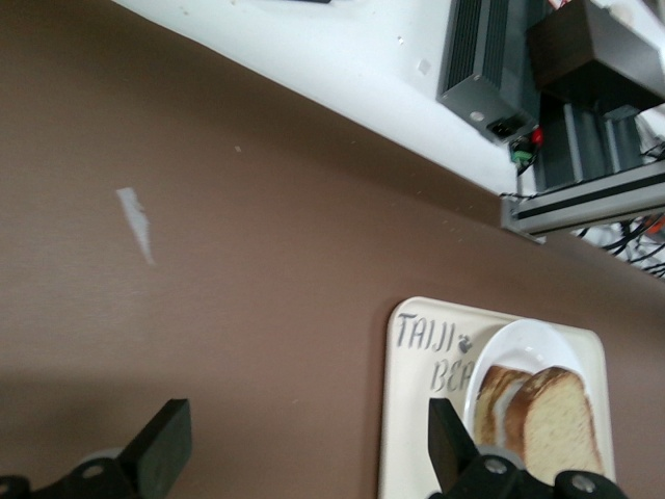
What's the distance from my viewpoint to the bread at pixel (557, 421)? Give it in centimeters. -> Around 36.5 cm.
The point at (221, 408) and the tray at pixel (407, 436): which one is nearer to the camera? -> The point at (221, 408).
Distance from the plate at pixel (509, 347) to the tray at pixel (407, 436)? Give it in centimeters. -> Around 15.2 cm.
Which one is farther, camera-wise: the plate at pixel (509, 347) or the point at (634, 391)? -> The point at (634, 391).
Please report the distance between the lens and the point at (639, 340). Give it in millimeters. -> Around 638 mm.
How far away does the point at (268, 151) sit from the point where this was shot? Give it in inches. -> Around 13.1 in.
